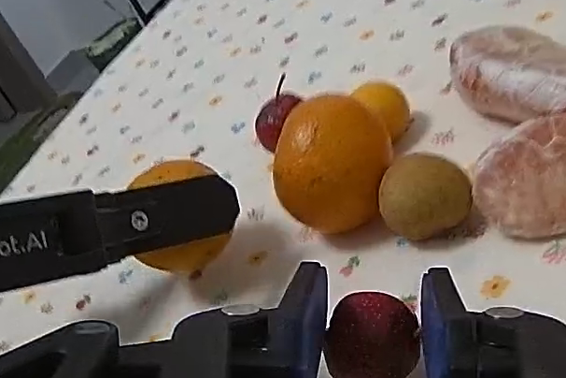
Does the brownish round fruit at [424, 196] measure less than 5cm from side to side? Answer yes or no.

yes

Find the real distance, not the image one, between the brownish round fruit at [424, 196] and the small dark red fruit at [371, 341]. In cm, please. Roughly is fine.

8cm

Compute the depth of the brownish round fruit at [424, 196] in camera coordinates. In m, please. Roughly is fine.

0.20m

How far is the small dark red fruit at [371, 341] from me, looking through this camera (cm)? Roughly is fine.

12cm

